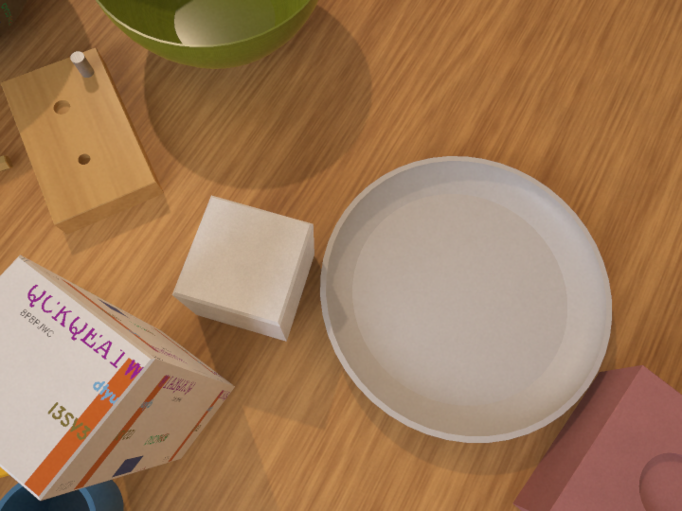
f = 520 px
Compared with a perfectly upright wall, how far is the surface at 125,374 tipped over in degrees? Around 90°.
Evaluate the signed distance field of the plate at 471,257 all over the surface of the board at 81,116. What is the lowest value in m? Around 0.106 metres.
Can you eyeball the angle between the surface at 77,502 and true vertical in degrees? Around 90°.
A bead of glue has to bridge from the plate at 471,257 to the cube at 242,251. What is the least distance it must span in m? Around 0.007 metres.
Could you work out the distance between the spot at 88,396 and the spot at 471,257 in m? Around 0.224 metres.
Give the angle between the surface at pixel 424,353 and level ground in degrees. Around 0°.
